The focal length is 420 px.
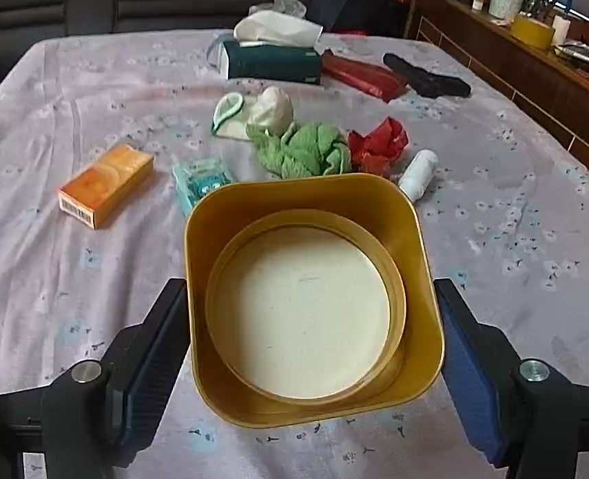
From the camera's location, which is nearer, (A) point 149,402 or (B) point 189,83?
(A) point 149,402

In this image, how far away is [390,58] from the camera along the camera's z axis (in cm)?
73.0

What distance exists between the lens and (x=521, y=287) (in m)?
0.37

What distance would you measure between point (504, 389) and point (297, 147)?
1.182 ft

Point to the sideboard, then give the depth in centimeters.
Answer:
[554,105], 75.3 centimeters

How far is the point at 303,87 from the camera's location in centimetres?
57.8

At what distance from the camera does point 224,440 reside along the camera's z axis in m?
0.24

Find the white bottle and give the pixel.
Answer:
(419,169)

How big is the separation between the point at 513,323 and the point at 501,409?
12.09 inches

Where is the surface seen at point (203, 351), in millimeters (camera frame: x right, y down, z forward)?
(-23, 29, 104)

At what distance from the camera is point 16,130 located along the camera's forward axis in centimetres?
44.7

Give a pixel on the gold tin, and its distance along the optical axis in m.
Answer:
(314, 303), 0.114 m

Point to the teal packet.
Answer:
(198,180)

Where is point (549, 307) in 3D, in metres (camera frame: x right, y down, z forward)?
(0.241, 0.074, 0.350)

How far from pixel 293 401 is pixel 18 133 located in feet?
1.70

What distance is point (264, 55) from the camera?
1.871 feet

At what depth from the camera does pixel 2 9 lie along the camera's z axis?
1155 mm

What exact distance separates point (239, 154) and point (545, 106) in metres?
0.71

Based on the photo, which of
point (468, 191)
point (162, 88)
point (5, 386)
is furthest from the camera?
point (162, 88)

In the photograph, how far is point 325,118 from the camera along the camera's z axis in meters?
0.55

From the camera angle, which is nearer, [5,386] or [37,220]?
[5,386]
